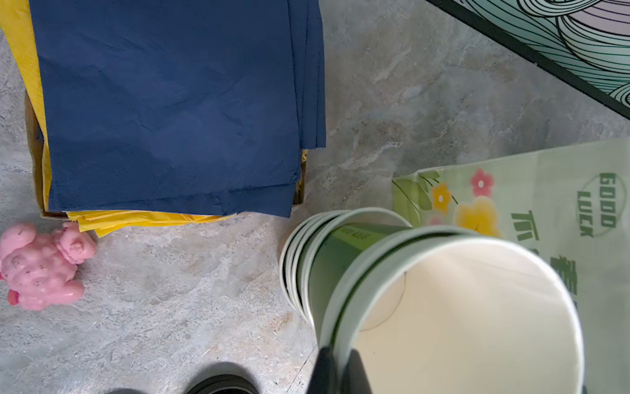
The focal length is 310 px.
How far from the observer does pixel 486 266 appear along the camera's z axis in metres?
0.116

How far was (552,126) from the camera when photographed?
1.574ft

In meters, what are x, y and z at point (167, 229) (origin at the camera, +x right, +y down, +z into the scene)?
(-0.147, 0.030, 0.319)

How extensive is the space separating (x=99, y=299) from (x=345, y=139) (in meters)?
0.293

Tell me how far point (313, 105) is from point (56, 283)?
256 millimetres

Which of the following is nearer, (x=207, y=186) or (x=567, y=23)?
(x=207, y=186)

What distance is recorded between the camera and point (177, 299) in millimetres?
321

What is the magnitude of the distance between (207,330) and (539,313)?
0.305 metres

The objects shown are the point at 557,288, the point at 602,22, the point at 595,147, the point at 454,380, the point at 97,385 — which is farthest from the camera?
the point at 602,22

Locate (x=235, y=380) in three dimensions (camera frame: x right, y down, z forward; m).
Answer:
(-0.079, 0.173, 0.323)

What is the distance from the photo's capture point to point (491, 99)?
44.4 cm

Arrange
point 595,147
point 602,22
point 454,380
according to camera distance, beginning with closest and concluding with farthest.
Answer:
1. point 454,380
2. point 595,147
3. point 602,22

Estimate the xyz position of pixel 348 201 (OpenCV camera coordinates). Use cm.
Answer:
(4.2, 0.5, 37.5)

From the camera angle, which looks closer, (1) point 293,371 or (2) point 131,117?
(2) point 131,117

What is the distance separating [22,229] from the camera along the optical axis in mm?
253

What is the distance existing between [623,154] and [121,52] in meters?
0.350

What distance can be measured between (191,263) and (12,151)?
17.8 centimetres

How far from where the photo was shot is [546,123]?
0.476 m

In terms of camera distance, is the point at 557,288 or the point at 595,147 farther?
the point at 595,147

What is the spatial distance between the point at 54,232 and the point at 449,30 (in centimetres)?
51.0

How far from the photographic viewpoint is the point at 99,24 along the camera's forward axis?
0.254 m

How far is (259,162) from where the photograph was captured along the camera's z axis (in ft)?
0.965

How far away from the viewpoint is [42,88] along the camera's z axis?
0.790ft
